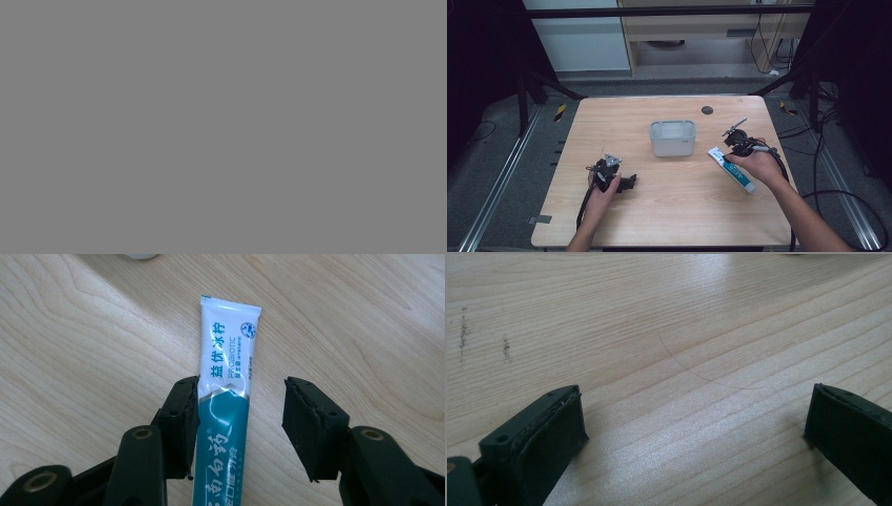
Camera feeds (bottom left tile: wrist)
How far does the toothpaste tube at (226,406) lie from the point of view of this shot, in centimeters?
Approximately 14.8 cm.
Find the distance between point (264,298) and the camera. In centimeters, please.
Roughly 18.0 cm.
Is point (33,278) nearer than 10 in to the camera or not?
yes
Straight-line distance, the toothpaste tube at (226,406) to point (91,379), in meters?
About 0.097 m apart.
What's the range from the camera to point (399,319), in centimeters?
Roughly 19.1 cm from the viewpoint.
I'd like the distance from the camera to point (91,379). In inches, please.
Point (91,379) sits about 6.3 in away.
